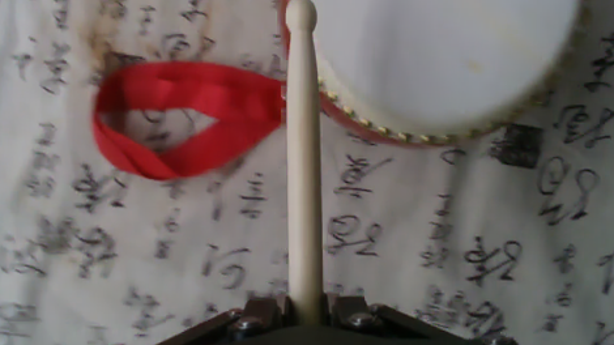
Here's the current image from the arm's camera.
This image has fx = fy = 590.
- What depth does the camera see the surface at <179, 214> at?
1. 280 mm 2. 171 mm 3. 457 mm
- 3
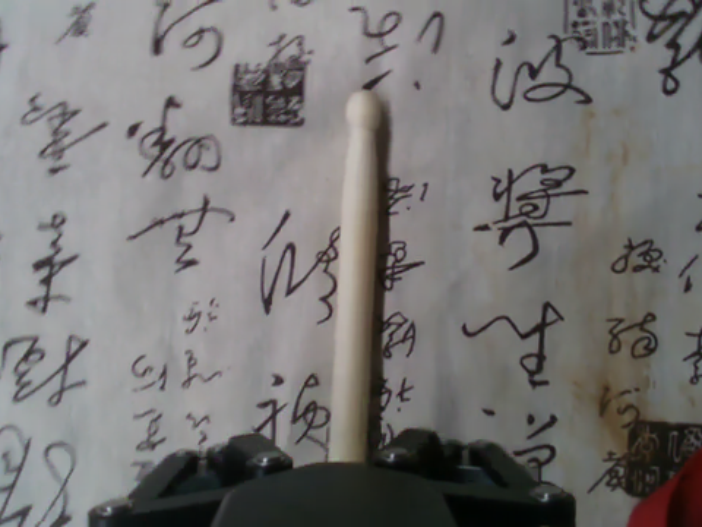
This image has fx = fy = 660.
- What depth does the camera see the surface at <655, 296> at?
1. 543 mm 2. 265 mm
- 2
